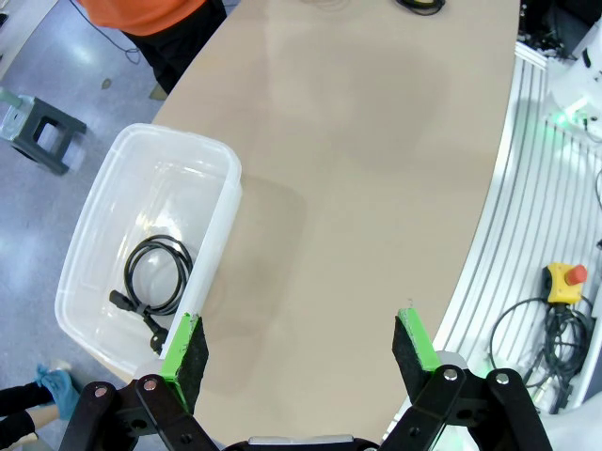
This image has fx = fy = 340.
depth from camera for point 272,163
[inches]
21.4
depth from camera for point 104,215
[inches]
18.5
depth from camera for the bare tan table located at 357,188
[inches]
20.6
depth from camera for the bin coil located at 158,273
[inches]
20.1
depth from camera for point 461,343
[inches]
23.5
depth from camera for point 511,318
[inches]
23.3
